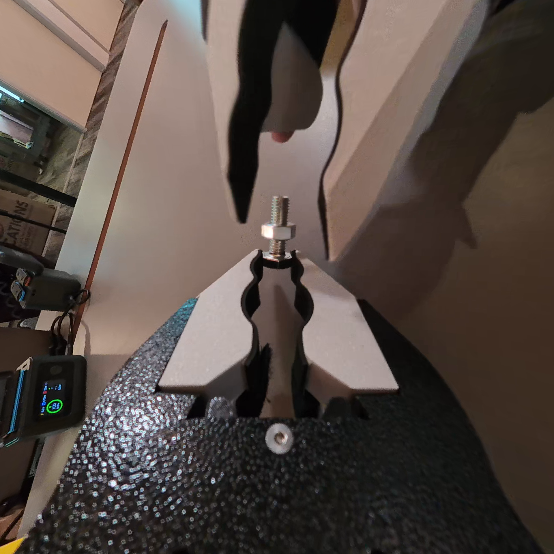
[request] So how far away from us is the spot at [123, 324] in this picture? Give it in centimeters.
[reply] That's 25.5 cm.
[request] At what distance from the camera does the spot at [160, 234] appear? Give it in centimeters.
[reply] Close to 25.5 cm.
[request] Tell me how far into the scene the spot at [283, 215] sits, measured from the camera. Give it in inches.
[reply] It's about 4.7 in away.
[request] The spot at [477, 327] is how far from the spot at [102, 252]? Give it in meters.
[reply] approx 0.405 m
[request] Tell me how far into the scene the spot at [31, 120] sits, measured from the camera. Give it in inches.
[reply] The spot at [31, 120] sits about 134.8 in away.
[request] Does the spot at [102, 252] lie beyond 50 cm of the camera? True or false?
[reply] false
